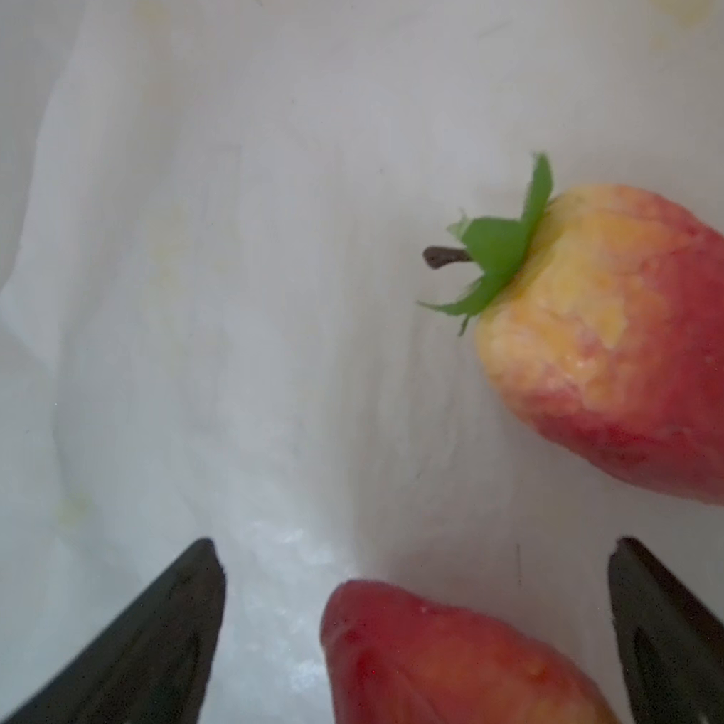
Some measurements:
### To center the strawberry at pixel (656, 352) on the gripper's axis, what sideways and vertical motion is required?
4.5 cm to the right / 4.0 cm up.

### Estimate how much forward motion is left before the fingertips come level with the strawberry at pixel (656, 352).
About 1.1 cm.

